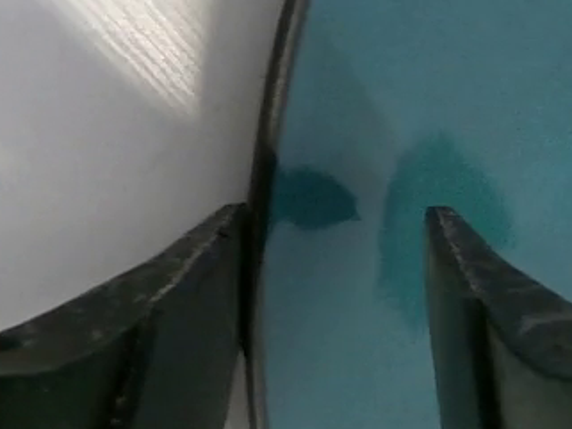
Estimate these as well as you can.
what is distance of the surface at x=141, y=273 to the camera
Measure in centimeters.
About 10.7 centimeters
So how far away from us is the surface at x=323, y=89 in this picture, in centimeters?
About 14.0 centimeters
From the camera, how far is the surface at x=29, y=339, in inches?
About 3.3 inches
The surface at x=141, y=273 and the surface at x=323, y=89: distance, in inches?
About 2.2 inches
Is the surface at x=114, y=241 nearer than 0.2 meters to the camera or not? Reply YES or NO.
YES
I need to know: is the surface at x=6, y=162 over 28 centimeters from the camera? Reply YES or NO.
NO
